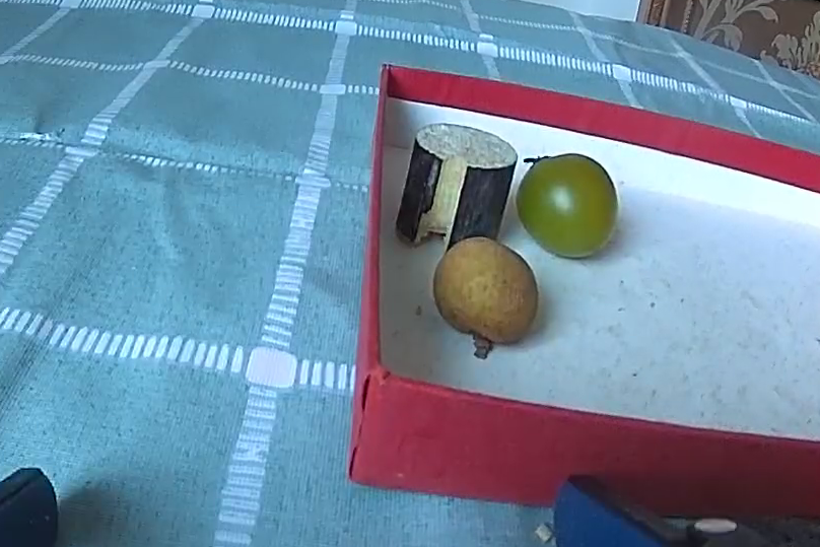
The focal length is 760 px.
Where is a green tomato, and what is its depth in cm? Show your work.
Position in the image: (568, 196)
Endpoints: (567, 154), (567, 257)
Span in pixels = 257 − 154 = 103 px
Actual span ≈ 3.3 cm
Distance = focal length × actual span / span in pixels = 760 × 3.3 / 103 = 24.3 cm
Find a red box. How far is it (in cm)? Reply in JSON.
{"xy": [416, 434], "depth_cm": 14.9}
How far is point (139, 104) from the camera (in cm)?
31.9
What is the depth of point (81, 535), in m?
0.15
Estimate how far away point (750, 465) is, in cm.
14.3
